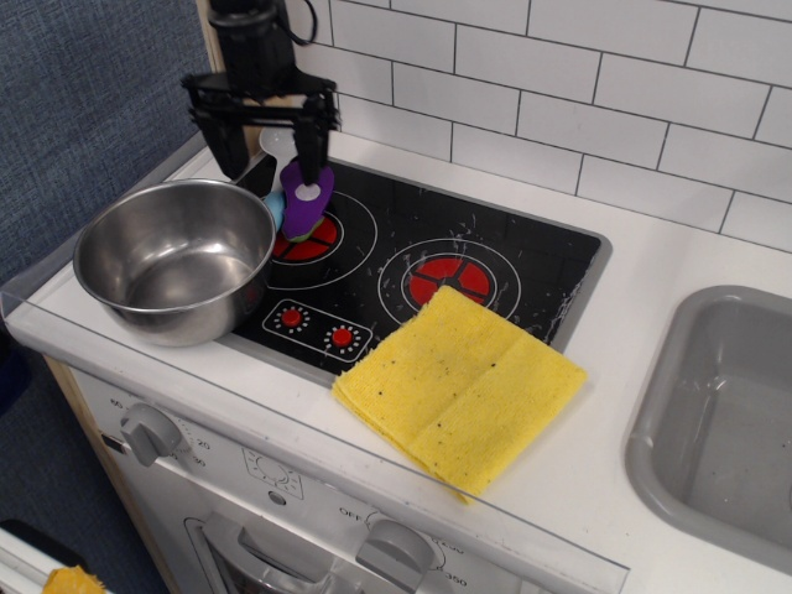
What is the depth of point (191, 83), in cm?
47.8
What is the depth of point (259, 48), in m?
0.442
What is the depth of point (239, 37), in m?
0.440
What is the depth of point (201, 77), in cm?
48.4
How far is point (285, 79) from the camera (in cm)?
47.1
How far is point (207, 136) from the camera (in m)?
0.490
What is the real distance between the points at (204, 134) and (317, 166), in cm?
7.7
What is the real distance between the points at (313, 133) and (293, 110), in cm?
2.3
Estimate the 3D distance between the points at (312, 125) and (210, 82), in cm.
7.3
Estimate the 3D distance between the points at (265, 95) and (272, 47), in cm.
2.9
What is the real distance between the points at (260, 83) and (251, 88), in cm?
0.7
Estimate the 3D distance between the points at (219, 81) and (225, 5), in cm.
5.9
